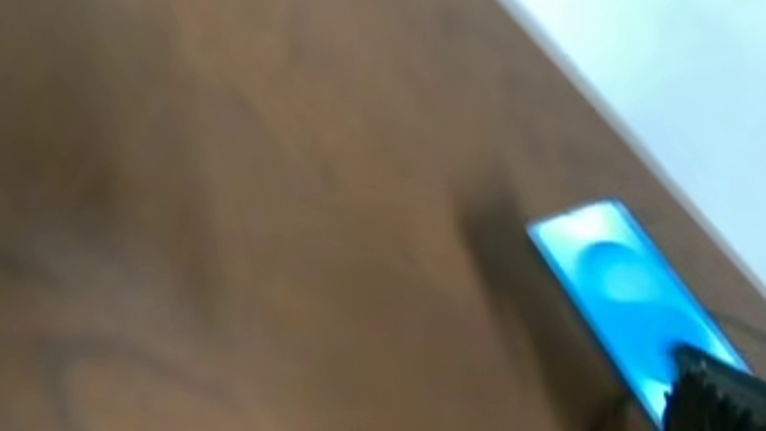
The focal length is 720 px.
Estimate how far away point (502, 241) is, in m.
0.655
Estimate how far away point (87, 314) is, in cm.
40.5
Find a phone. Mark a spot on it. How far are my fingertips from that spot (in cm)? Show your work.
Where the fingertips would meet: at (309, 407), depth ≈ 9.5 cm
Phone: at (644, 314), depth ≈ 43.4 cm
Ahead = object depth - fingertip depth = 43.4 - 9.5 = 33.9 cm
Right of the fingertips ≈ 19.9 cm
Down from the fingertips ≈ 6.4 cm
Distance = √(ahead² + right² + down²) = √(33.9² + 19.9² + 6.4²) = 39.8 cm
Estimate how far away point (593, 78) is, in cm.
81.8
